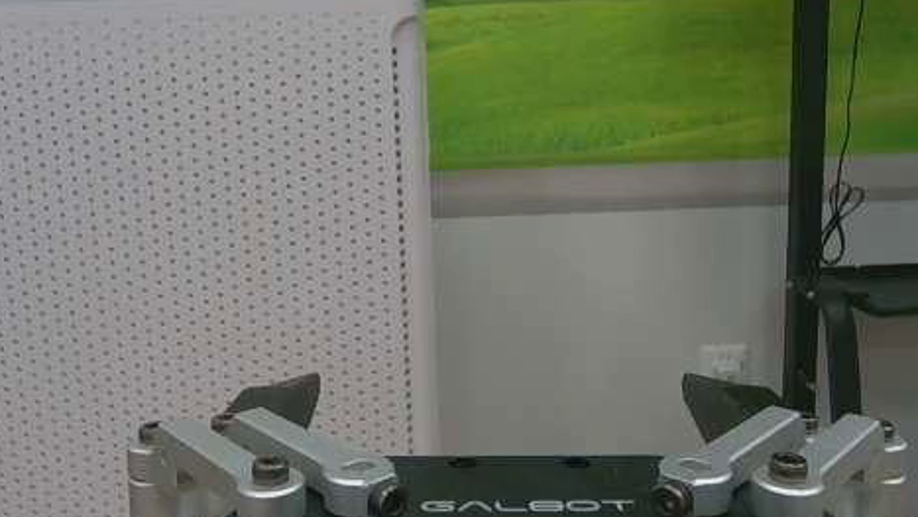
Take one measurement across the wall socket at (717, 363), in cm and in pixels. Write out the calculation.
True span: about 9.5 cm
Endpoints: (698, 363), (749, 363)
Span in the image = 749 - 698 = 51 px
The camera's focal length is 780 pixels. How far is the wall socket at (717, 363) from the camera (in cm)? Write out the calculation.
Distance = focal length * true span / span in the image = 780 * 9.5 / 51 = 145.3 cm
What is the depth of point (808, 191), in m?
1.250
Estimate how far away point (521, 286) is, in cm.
141.9
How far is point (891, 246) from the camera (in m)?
1.406
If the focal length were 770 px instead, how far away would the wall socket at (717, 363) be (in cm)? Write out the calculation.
Distance = focal length * true span / span in the image = 770 * 9.5 / 51 = 143.4 cm
